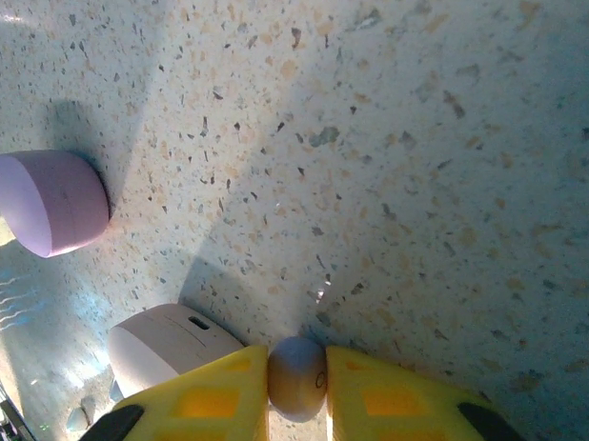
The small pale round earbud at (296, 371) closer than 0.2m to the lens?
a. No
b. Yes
b
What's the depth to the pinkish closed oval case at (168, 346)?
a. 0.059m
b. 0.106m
b
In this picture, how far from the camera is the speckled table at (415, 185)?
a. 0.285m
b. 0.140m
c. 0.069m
c
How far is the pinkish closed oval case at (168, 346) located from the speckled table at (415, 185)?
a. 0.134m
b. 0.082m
b
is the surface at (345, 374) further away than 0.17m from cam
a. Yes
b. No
b
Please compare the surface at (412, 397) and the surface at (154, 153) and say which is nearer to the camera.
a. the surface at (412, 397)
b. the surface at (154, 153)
a
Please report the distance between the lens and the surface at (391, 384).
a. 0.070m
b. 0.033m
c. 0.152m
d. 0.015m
a
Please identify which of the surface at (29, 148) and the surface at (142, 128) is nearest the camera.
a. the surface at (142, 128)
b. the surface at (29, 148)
a
